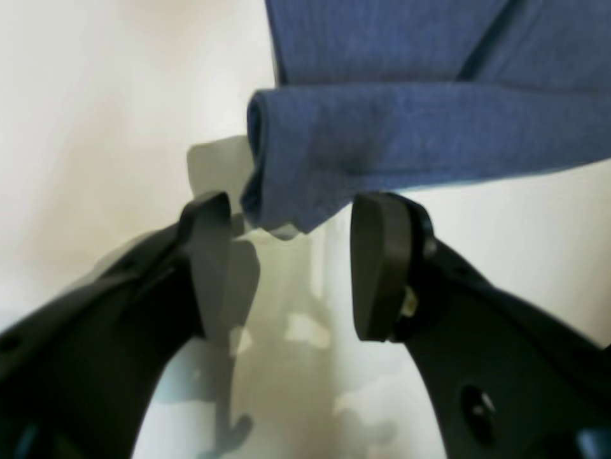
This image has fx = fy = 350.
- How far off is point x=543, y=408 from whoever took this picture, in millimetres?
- 53 mm
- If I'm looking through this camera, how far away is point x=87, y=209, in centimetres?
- 14.9 cm
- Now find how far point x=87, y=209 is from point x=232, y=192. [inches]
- 2.5 in
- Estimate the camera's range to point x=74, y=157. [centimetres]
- 14.7 cm
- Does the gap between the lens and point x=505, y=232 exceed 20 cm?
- yes
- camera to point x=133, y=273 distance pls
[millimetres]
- 77 mm
